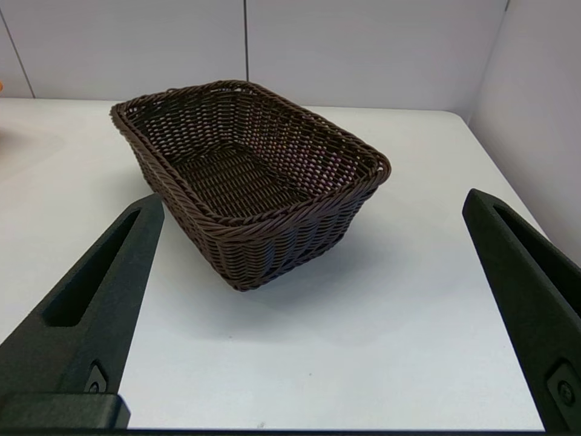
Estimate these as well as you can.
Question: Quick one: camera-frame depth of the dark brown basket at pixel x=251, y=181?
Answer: The dark brown basket at pixel x=251, y=181 sits about 48.4 centimetres away.

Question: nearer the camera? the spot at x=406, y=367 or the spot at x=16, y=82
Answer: the spot at x=406, y=367

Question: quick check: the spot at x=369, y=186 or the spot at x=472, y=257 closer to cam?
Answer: Going with the spot at x=369, y=186.

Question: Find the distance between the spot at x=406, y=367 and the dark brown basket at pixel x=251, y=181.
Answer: The distance is about 27.9 centimetres.

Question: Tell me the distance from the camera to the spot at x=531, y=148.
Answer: It's roughly 53.4 centimetres from the lens.

